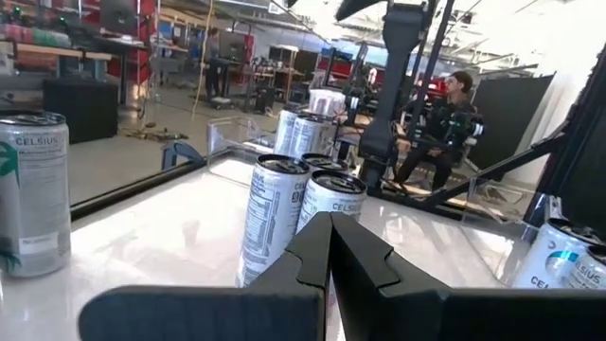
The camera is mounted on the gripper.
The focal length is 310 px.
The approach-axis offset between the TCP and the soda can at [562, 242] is 5.9 inches.
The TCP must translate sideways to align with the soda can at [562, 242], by 9.1 inches to the right.
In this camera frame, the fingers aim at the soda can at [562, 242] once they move down.
